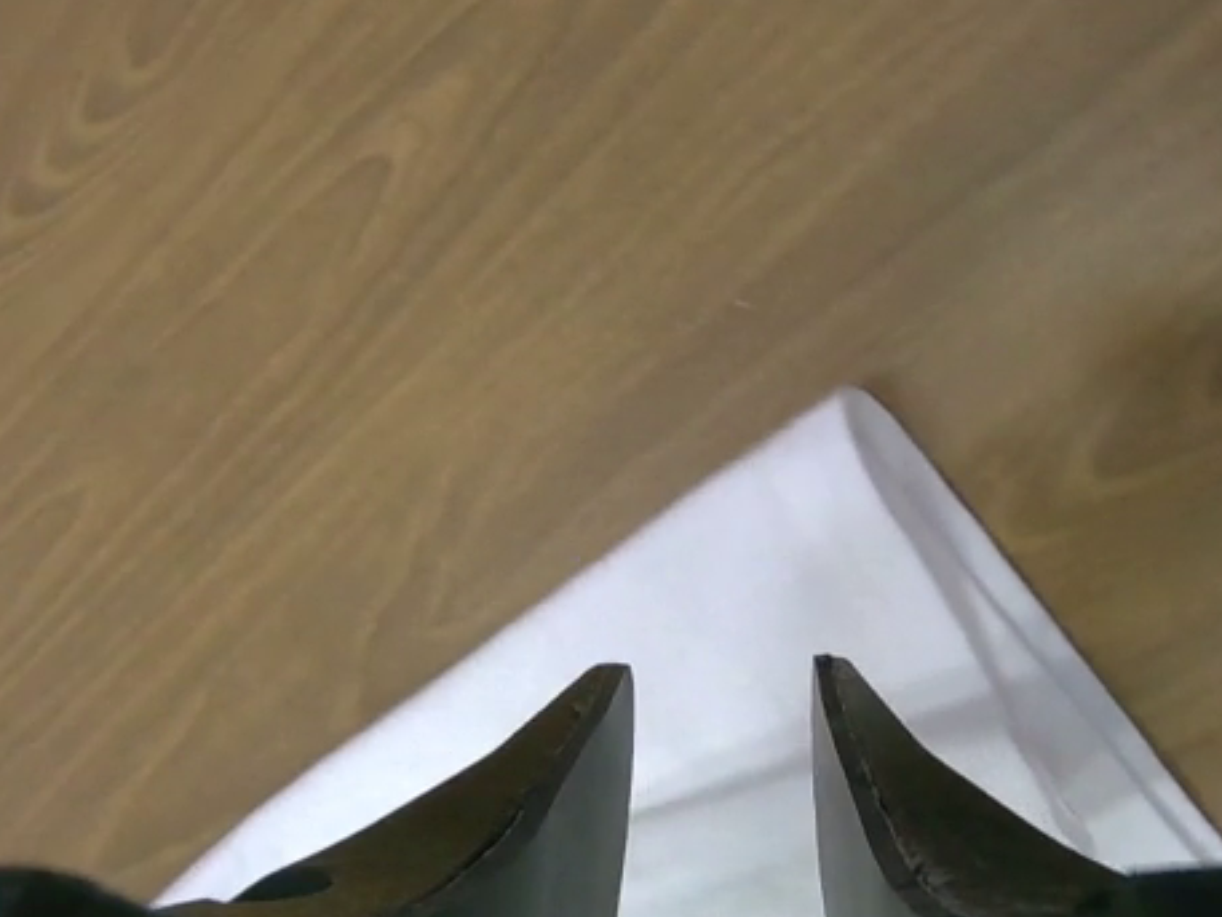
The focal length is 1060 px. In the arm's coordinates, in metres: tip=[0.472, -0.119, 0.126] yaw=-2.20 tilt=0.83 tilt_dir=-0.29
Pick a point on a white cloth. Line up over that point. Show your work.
White cloth: at (824, 541)
Going straight down, the gripper lands at: (876, 593)
Error right in the picture ≈ -0.011 m
Error up in the picture ≈ 0.012 m
Picture right, in the arm's axes = (cos(yaw), sin(yaw)) = (cos(-2.20), sin(-2.20)) = (-0.589, -0.808)
Picture up, in the arm's axes = (-sin(yaw), cos(yaw)) = (0.808, -0.589)
Move = error right · picture right + error up · picture up = -0.011 · (-0.589, -0.808) + 0.012 · (0.808, -0.589) = (0.016, 0.002) m
Target = tip + move = (0.472, -0.119) + (0.016, 0.002) = (0.488, -0.117) m
Length of the move = √(0.016² + 0.002²) = 0.016 m
Lined up to begin with (within 0.02 m)? 0.016 < 0.02, so yes
